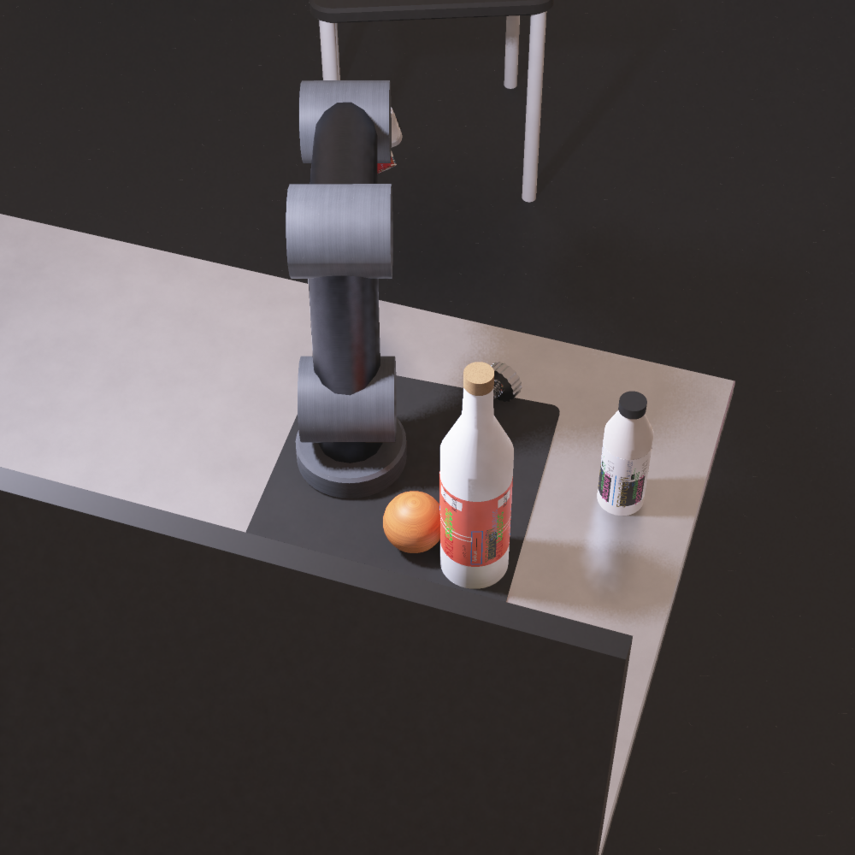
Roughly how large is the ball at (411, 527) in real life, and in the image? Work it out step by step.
Real size ≈ 6.7 cm
Opposite edges: (411, 491), (411, 552)
Size in the image = 552 - 491 = 61 px
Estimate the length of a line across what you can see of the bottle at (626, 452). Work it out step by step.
Real size ≈ 5.2 cm
Opposite edges: (602, 449), (650, 456)
Size in the image = sqrt((650 - 602)^2 + (456 - 449)^2) = 49 px
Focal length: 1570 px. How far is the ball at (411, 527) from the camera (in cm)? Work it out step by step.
Distance from the camera = focal length * real size / size in the image = 1570 * 6.7 / 61 = 172.4 cm
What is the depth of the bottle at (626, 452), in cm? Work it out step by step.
Distance from the camera = focal length * real size / size in the image = 1570 * 5.2 / 49 = 166.6 cm
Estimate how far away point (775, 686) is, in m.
2.36
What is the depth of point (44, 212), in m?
3.11
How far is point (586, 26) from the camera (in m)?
3.54
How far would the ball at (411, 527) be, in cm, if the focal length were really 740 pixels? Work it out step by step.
Distance from the camera = focal length * real size / size in the image = 740 * 6.7 / 61 = 81.3 cm
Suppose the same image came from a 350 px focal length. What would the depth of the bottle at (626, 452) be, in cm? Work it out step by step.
Distance from the camera = focal length * real size / size in the image = 350 * 5.2 / 49 = 37.1 cm
